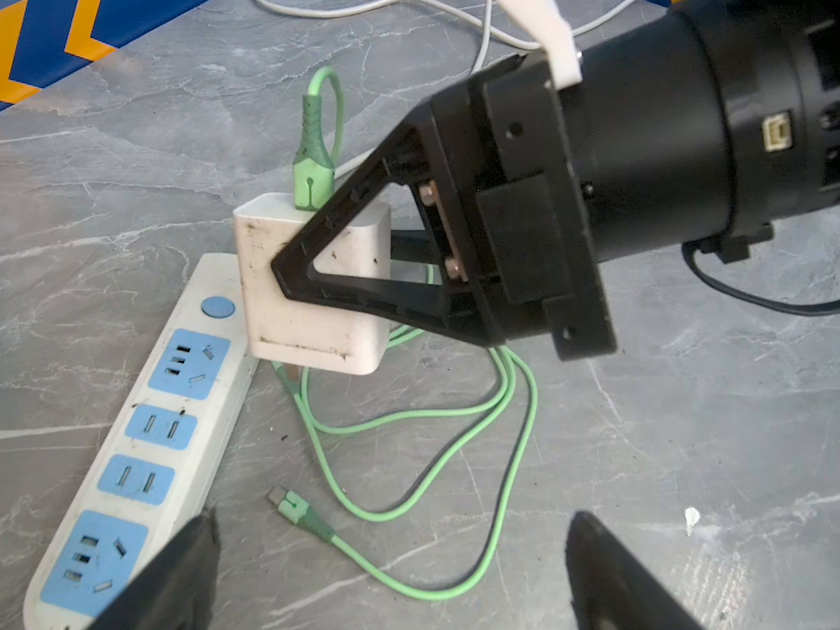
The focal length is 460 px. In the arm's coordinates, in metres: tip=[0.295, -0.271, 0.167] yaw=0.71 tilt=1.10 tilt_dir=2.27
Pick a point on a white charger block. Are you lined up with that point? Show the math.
White charger block: pixel (323, 338)
Spot straight below the gripper: (388, 593)
Gap right in the image ~ -0.025 m
Gap up in the image ~ 0.069 m
Image right, in the arm's axes = (cos(yaw), sin(yaw)) = (cos(0.71), sin(0.71)) = (0.758, 0.652)
Image up, in the arm's axes = (-sin(yaw), cos(yaw)) = (-0.652, 0.758)
Move = gap right * image right + gap up * image up = -0.025 * (0.758, 0.652) + 0.069 * (-0.652, 0.758) = (-0.064, 0.036) m
New position = tip + move = (0.295, -0.271) + (-0.064, 0.036) = (0.231, -0.235) m
Distance to move = sqrt((-0.064)**2 + 0.036**2) = 0.073 m
Lined up (within 0.02 m)? 0.073 >= 0.02, so no
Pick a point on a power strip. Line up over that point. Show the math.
Power strip: pixel (145, 486)
Spot straight below the gripper: (388, 593)
Gap right in the image ~ -0.114 m
Gap up in the image ~ 0.037 m
Image right, in the arm's axes = (cos(yaw), sin(yaw)) = (cos(0.71), sin(0.71)) = (0.758, 0.652)
Image up, in the arm's axes = (-sin(yaw), cos(yaw)) = (-0.652, 0.758)
Move = gap right * image right + gap up * image up = -0.114 * (0.758, 0.652) + 0.037 * (-0.652, 0.758) = (-0.111, -0.046) m
New position = tip + move = (0.295, -0.271) + (-0.111, -0.046) = (0.184, -0.317) m
Distance to move = sqrt((-0.111)**2 + (-0.046)**2) = 0.120 m
Lined up before moving (within 0.02 m)? 0.120 >= 0.02, so no
